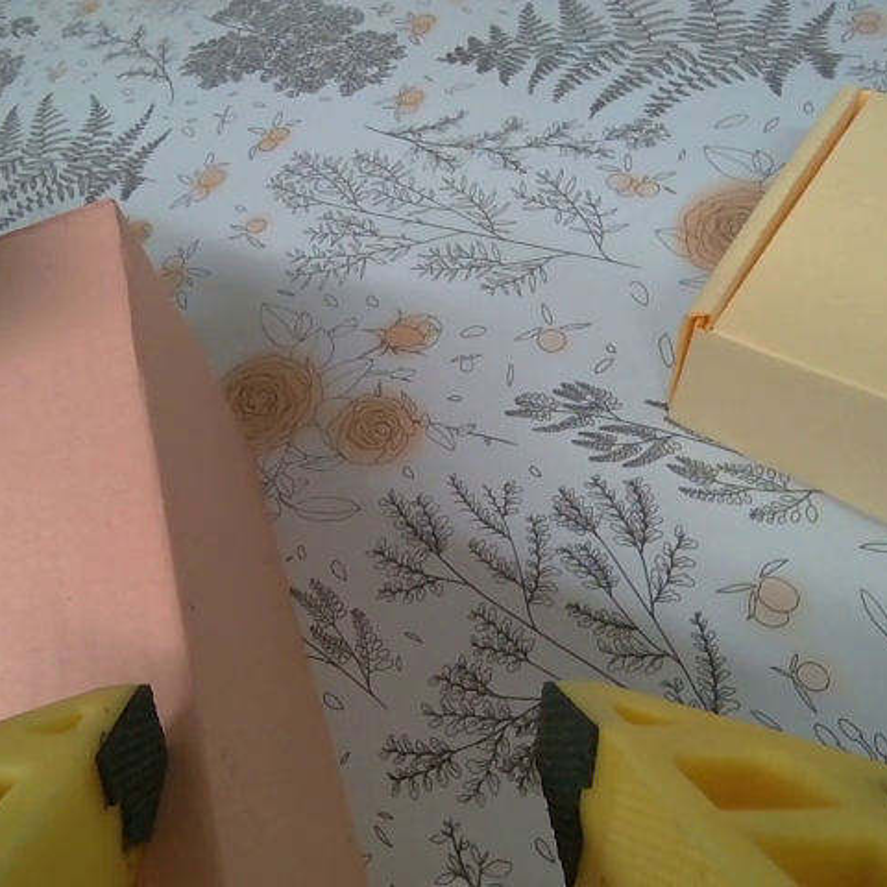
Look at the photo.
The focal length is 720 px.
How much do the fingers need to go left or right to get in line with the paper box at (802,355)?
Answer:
Estimate: 108 millimeters to the right.
